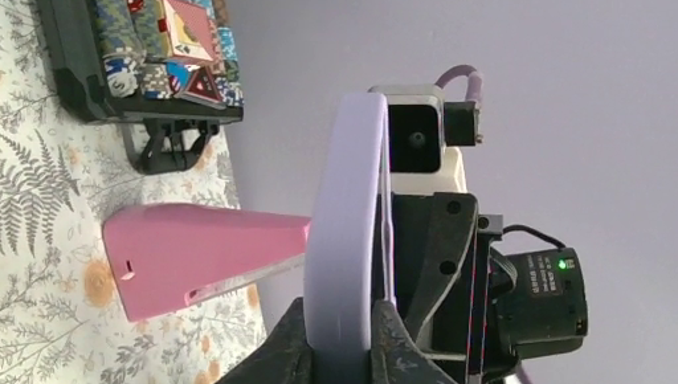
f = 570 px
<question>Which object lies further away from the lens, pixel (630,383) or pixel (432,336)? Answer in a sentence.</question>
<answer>Between pixel (630,383) and pixel (432,336), the more distant from the lens is pixel (630,383).</answer>
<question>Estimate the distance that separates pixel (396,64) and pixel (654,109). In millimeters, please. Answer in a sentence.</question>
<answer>A string stretched from pixel (396,64) to pixel (654,109) would measure 362 millimetres.</answer>
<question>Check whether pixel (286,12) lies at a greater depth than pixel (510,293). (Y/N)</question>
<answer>Y</answer>
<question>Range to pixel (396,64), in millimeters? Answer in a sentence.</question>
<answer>Measured from the camera, pixel (396,64) is 850 millimetres away.</answer>
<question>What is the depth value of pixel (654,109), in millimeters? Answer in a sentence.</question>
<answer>The camera's distance to pixel (654,109) comes out to 774 millimetres.</answer>
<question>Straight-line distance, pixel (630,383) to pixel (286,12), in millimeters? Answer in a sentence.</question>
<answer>Pixel (630,383) and pixel (286,12) sit about 758 millimetres from each other.</answer>
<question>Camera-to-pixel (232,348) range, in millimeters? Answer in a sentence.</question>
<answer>From the lens, pixel (232,348) is about 789 millimetres away.</answer>
